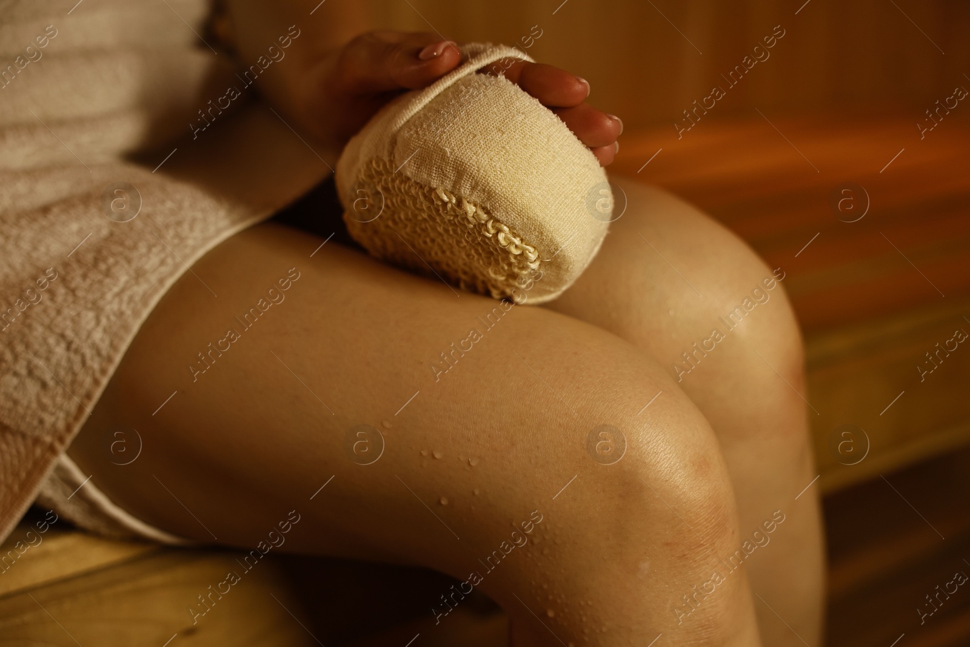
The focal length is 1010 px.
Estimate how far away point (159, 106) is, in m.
0.519
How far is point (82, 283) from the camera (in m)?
0.420
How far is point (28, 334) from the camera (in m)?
0.407
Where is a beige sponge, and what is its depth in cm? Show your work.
Location: (475, 186)
Edges: (353, 137), (604, 234)
Span in pixels = √((604 - 353)² + (234 - 137)²) = 269 px
Physical span ≈ 11.0 cm
Depth = focal length × physical span / span in pixels = 1010 × 11.0 / 269 = 41.3 cm
